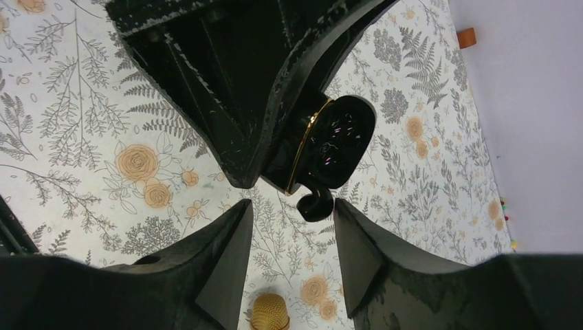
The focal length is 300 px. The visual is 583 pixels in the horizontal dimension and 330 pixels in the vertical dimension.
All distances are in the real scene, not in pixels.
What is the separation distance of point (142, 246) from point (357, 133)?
29.2cm

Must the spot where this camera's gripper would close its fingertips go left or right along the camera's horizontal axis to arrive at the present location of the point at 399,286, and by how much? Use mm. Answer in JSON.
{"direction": "right", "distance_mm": 21}

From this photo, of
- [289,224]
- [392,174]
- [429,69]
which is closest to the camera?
[289,224]

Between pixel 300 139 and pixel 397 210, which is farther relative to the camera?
pixel 397 210

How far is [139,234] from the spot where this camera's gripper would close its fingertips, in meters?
0.247

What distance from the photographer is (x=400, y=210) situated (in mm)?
502

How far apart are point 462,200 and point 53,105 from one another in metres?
0.646

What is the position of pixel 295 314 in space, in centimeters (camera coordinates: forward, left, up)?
(41.5, -0.2, -20.5)

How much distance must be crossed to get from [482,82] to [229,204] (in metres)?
0.544

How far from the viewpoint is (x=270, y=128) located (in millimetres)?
105

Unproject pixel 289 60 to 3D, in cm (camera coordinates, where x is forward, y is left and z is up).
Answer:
(7.6, 0.1, 2.8)

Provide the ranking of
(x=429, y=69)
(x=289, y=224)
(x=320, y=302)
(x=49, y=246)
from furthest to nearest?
(x=429, y=69), (x=320, y=302), (x=289, y=224), (x=49, y=246)

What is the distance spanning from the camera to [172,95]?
0.374 feet

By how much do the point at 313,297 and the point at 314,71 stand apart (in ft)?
1.245

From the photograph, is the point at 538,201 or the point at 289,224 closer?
the point at 289,224

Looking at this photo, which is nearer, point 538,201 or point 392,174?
point 392,174

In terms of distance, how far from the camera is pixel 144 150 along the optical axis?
0.323 meters

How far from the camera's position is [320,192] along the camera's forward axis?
0.139 m

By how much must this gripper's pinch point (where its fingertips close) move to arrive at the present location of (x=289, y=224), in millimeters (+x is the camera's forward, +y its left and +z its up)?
(257, 6, -58)

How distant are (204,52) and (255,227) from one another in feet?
1.005

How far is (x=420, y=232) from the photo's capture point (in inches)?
20.71

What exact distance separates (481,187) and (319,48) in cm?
65.4

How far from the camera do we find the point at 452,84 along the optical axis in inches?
21.88

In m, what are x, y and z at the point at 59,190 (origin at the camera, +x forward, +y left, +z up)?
(0.289, 0.231, -0.022)

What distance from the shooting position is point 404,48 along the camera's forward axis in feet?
1.628

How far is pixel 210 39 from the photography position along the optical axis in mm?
99

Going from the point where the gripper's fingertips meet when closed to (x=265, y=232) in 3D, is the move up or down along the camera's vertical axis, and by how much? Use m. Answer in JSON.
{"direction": "down", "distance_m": 0.066}
